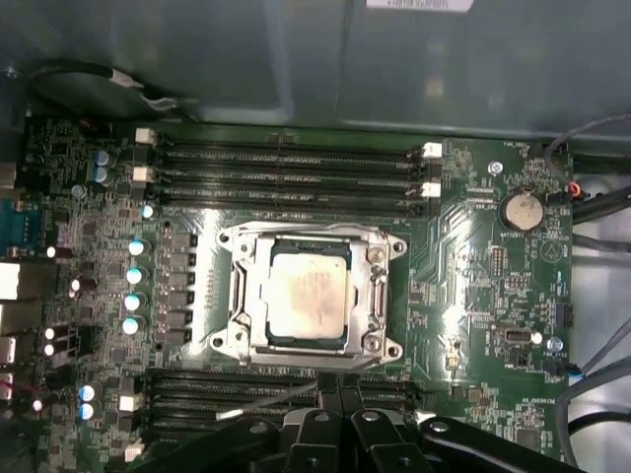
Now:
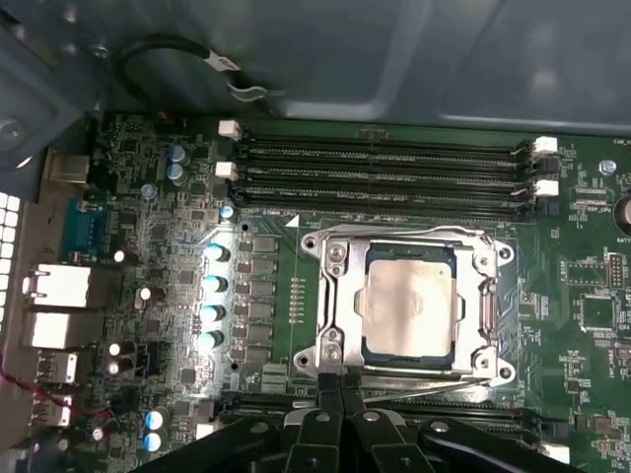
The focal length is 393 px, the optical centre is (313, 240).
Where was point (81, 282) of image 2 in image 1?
[12, 277]
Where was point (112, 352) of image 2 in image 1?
[48, 336]
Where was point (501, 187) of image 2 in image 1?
[396, 187]
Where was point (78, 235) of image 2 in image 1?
[13, 232]
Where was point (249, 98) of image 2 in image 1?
[163, 107]
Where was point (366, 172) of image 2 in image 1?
[275, 174]
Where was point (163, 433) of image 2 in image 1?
[96, 403]
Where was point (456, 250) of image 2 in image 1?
[352, 245]
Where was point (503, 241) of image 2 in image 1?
[397, 236]
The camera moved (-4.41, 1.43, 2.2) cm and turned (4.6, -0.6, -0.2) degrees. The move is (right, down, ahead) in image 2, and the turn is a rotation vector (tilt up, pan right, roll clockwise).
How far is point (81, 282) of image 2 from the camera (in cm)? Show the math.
Same point in image 1: (12, 277)
Lens distortion: small
Without the rotation = (12, 277) rotated by (-4.6, 0.6, 0.2) degrees = (15, 308)
Disparity in x = 15 - 81 = -66 px
Pixels from centre = 15 - 313 = -298 px
Depth = (focal length * move right - pixels from centre * move ahead) / disparity = (393 * (-4.41) - (-298) * 2.2) / (-66) = (-1733.13 - (-655.6)) / (-66) = -1077.53 / (-66) = 16.3 cm
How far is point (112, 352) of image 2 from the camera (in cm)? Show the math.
Same point in image 1: (48, 336)
Lens distortion: small
Without the rotation = (48, 336) rotated by (-4.6, 0.6, 0.2) degrees = (48, 368)
Disparity in x = 48 - 112 = -64 px
Pixels from centre = 48 - 313 = -265 px
Depth = (focal length * move right - pixels from centre * move ahead) / disparity = (393 * (-4.41) - (-265) * 2.2) / (-64) = (-1733.13 - (-583)) / (-64) = -1150.13 / (-64) = 18.0 cm
